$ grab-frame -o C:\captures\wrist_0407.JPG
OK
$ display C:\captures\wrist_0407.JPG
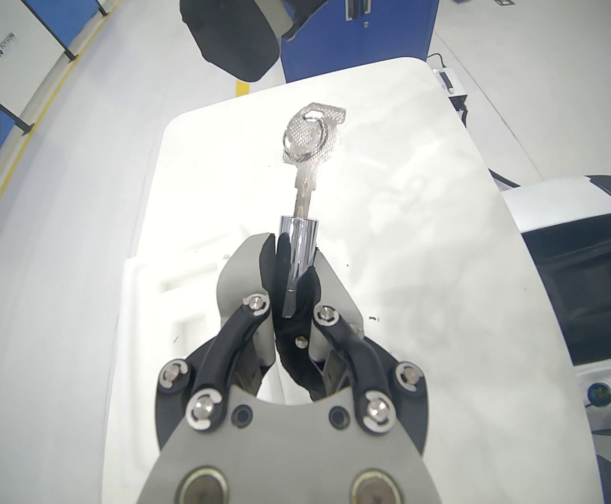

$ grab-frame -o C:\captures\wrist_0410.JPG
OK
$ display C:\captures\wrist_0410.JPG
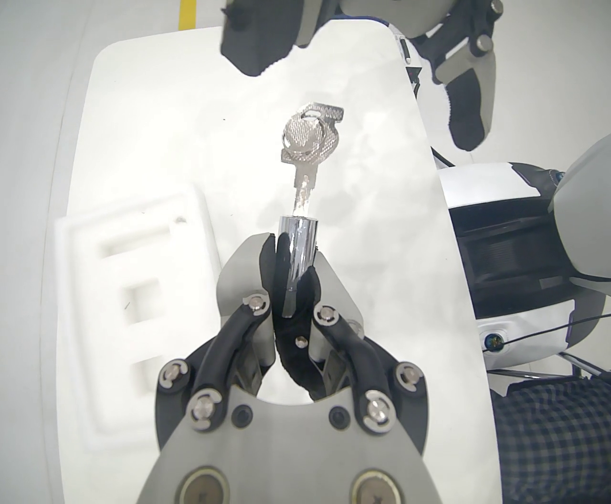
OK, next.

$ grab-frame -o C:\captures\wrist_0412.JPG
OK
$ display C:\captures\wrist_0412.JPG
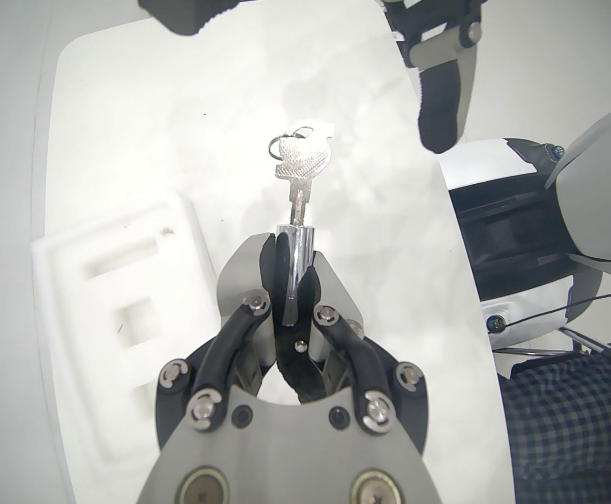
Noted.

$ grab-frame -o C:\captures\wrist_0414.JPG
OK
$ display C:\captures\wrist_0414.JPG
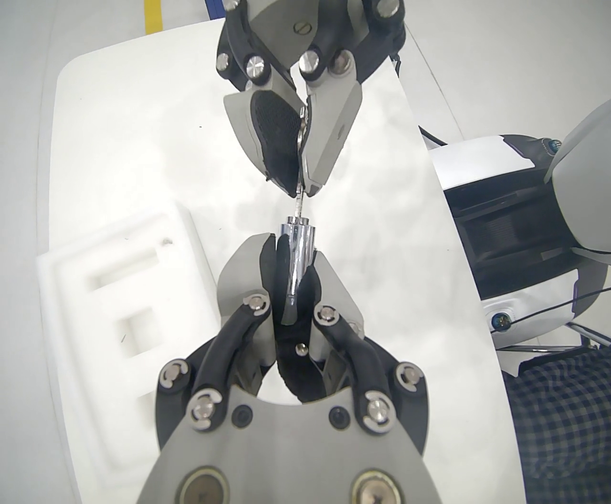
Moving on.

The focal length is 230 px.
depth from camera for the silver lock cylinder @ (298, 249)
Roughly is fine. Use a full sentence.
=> The silver lock cylinder @ (298, 249) appears at a camera distance of 0.11 meters.
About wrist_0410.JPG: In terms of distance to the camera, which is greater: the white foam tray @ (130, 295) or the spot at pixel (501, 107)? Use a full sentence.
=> Measured from the camera, the farther of the white foam tray @ (130, 295) and the spot at pixel (501, 107) is the spot at pixel (501, 107).
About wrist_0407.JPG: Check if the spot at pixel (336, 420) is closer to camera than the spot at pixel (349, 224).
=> Yep.
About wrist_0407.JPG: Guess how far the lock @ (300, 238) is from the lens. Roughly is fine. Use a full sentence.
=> The camera sees the lock @ (300, 238) at a depth of 0.11 meters.
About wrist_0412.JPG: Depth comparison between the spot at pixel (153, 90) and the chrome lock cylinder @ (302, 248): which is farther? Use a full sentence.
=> Comparing the spot at pixel (153, 90) with the chrome lock cylinder @ (302, 248), the object at greater depth is the spot at pixel (153, 90).
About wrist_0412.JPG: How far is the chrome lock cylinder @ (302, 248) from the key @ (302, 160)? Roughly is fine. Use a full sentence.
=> The 3D distance between the chrome lock cylinder @ (302, 248) and the key @ (302, 160) comes to 0.04 meters.
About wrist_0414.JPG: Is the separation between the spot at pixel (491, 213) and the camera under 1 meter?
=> Yep.
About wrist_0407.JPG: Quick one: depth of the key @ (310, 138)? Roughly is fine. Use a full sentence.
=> The estimated depth of the key @ (310, 138) from the camera is 0.10 meters.
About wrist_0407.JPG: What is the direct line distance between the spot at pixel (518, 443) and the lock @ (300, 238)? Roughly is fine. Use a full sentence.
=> The segment joining the spot at pixel (518, 443) and the lock @ (300, 238) has a length of 0.33 meters.
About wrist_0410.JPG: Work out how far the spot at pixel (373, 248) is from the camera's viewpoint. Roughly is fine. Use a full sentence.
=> Looking through the camera, the spot at pixel (373, 248) is about 0.34 meters away.
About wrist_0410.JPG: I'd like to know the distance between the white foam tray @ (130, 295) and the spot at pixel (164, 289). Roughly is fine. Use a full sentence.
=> As the crow flies, the white foam tray @ (130, 295) to the spot at pixel (164, 289) is 0.05 meters.
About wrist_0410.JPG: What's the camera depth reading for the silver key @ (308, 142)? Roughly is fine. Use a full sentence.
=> In camera coordinates, the silver key @ (308, 142) has a depth of 0.10 meters.
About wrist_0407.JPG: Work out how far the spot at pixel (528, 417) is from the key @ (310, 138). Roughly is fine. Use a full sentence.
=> The straight-line distance between the spot at pixel (528, 417) and the key @ (310, 138) is 0.35 meters.
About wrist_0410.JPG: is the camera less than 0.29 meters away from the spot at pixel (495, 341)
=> Nope.
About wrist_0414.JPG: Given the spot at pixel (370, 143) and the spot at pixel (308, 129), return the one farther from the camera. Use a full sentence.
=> Depth comparison of the spot at pixel (370, 143) and the spot at pixel (308, 129): the farther is the spot at pixel (370, 143).
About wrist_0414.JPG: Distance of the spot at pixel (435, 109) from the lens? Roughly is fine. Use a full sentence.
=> The distance between the lens and the spot at pixel (435, 109) is 1.06 meters.
